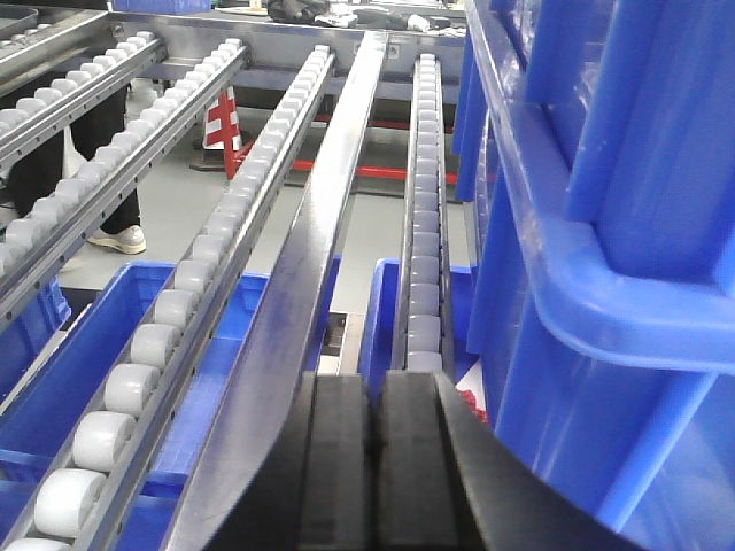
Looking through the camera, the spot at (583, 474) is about 20.5 cm away.
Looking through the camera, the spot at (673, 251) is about 14.8 cm away.
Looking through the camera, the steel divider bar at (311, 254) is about 41.7 cm away.
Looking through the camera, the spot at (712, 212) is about 14.2 cm away.
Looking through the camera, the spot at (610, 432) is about 19.1 cm away.
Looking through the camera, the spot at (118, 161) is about 57.0 cm away.
